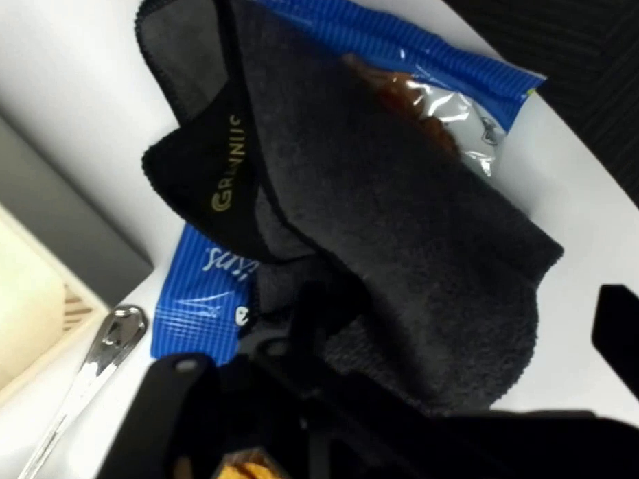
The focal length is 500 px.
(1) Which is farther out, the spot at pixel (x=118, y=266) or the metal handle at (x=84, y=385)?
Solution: The metal handle at (x=84, y=385)
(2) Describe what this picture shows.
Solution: A dark grey cloth lies over a blue snack packet on a white surface, with a shiny metal utensil and part of a box to the left and black gripper parts at the bottom.
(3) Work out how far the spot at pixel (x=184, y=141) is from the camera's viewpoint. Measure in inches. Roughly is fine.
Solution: 9 in
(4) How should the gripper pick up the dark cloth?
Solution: Pinch a raised fold of the cloth and lift it slowly so the packet underneath isn't dragged along.
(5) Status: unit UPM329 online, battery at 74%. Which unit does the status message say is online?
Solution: The unit online is UPM329.
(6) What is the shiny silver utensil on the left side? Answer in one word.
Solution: Spoon
